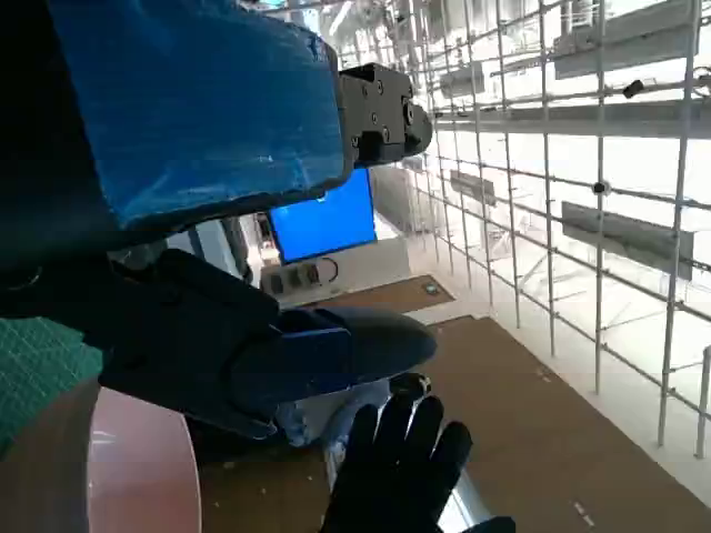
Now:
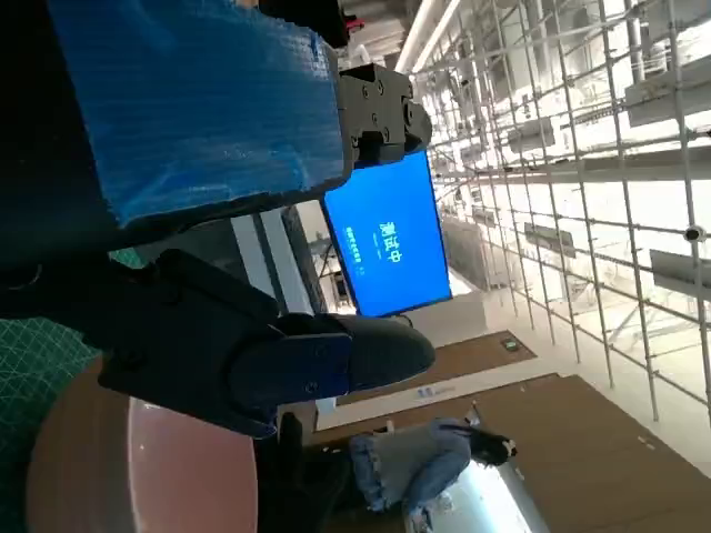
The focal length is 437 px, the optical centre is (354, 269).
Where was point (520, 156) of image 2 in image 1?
[451, 101]
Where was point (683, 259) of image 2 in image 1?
[589, 211]
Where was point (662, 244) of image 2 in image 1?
[573, 196]
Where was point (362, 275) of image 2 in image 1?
[286, 216]
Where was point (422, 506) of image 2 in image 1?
[342, 440]
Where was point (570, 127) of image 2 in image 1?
[500, 75]
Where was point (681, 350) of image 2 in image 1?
[580, 294]
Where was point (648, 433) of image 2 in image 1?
[545, 368]
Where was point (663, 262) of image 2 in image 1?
[572, 213]
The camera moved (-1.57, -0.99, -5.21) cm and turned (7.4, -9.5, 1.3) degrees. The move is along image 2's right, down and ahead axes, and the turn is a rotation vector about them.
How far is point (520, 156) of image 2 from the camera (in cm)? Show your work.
Same point in image 1: (451, 101)
Lens distortion: small
With the camera's turn undone = (451, 101) rotated by (-7.4, 9.5, -1.3) degrees = (522, 153)
Disparity in y = 153 - 156 = -3 px, too small to triangulate
Depth by eye ≈ 414.3 cm
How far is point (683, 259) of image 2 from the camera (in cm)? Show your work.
Same point in image 1: (589, 211)
Lens distortion: small
With the camera's turn undone = (589, 211) rotated by (-7.4, 9.5, -1.3) degrees = (689, 258)
Disparity in x = 689 - 683 = 6 px, too small to triangulate
Depth by eye ≈ 280.4 cm
